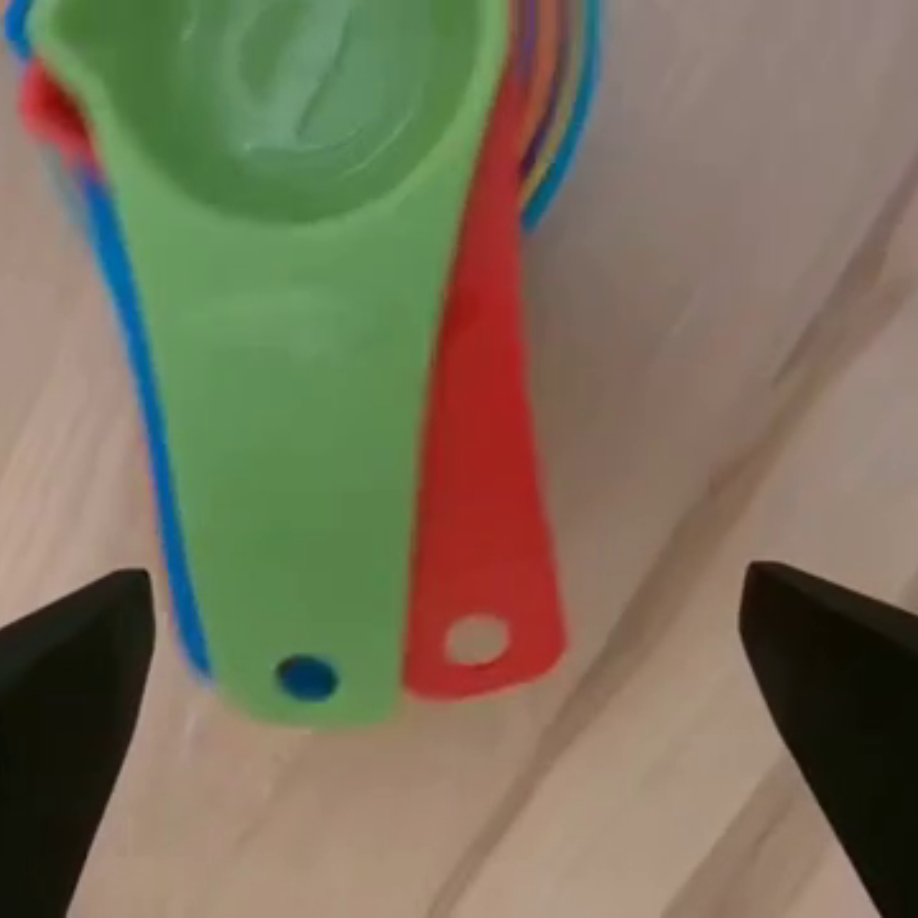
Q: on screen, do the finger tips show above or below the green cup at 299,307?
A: below
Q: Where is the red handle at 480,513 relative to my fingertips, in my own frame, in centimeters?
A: 0.5 to the right / 0.9 up / 1.3 forward
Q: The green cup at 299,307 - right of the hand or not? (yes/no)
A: no
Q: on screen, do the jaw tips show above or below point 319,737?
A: above
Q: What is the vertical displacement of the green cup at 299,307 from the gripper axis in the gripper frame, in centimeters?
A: 3.8 up
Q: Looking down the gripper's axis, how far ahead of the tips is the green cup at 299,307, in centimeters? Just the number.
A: 1.4
